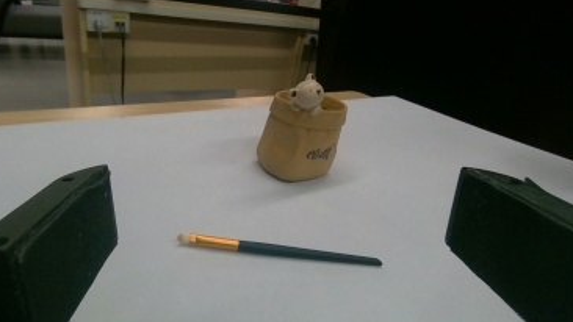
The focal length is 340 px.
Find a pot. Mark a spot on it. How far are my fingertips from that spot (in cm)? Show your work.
Where the fingertips would meet: pixel (275, 179), depth ≈ 11.2 cm
Pot: pixel (299, 135), depth ≈ 32.2 cm
Forward = object depth - fingertip depth = 32.2 - 11.2 = 21.0 cm
Right of the fingertips ≈ 4.1 cm
Down from the fingertips ≈ -3.8 cm
Straight-line distance = √(forward² + right² + down²) = √(21.0² + 4.1² + (-3.8)²) = 21.7 cm
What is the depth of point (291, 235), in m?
0.27
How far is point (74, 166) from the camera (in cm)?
31.6
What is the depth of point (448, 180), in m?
0.41
